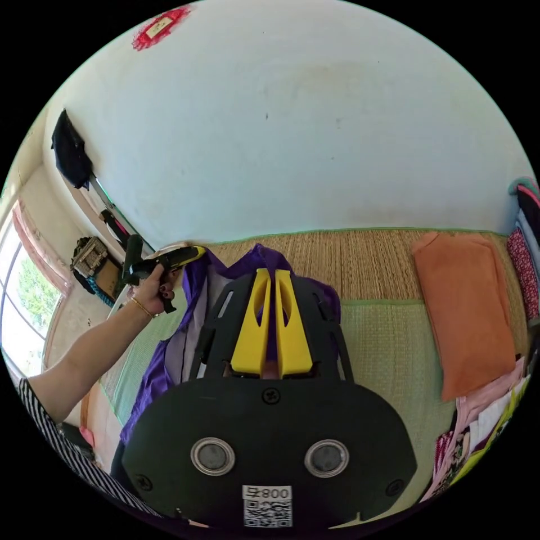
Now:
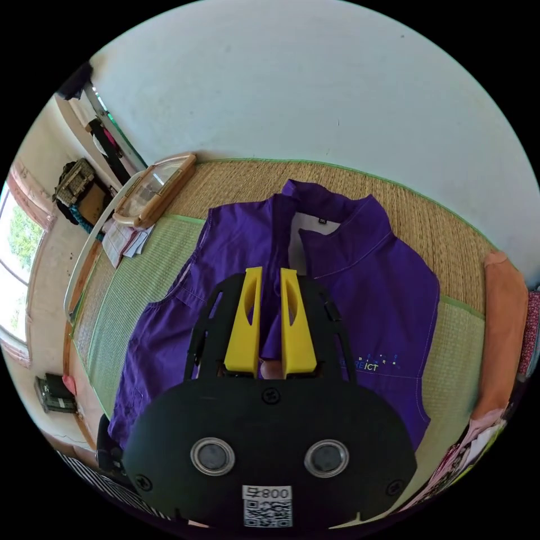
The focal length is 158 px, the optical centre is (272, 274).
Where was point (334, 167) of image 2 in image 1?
[270, 237]
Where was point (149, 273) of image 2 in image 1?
[164, 328]
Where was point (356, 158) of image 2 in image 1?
[280, 226]
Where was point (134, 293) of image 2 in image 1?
[154, 342]
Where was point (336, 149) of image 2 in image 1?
[266, 225]
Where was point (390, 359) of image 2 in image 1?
hidden
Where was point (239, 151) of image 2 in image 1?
[212, 238]
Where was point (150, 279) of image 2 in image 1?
[164, 332]
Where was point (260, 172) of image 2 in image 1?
[226, 253]
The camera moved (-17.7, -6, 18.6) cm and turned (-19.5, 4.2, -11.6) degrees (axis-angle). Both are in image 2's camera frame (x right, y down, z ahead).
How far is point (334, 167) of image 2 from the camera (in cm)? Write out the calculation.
In image 1: (270, 237)
Lens distortion: too large to triangulate
Estimated depth ≈ 36.7 cm
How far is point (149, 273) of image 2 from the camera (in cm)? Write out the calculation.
In image 1: (164, 328)
Lens distortion: too large to triangulate
Estimated depth ≈ 37.0 cm
